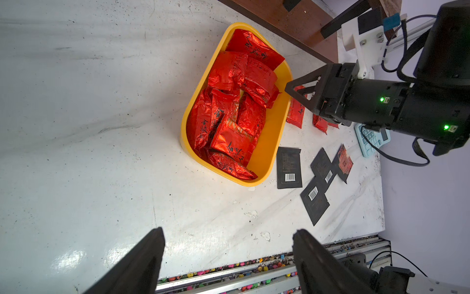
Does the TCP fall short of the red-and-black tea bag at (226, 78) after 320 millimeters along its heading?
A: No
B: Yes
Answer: A
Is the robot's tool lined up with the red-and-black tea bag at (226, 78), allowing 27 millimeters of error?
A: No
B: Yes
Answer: A
